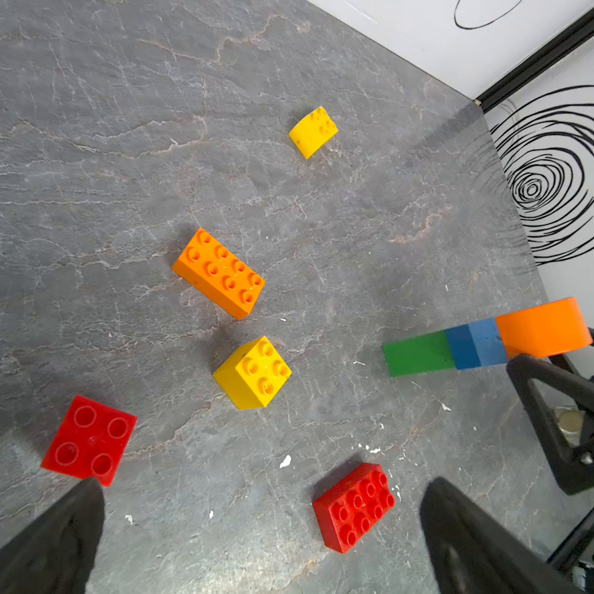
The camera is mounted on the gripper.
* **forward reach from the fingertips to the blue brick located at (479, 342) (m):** 0.144
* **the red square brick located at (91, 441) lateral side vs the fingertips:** left
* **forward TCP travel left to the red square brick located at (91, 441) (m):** 0.049
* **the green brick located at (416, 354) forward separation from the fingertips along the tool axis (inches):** 7.3
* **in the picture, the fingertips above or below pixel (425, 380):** below
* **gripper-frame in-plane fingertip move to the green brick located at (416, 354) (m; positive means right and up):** (0.138, -0.089)
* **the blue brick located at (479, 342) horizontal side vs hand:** right
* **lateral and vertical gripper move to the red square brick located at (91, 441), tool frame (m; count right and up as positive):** (-0.082, -0.038)
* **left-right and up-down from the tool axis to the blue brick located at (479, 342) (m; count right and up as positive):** (0.159, -0.049)
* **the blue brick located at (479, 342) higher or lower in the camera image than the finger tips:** higher
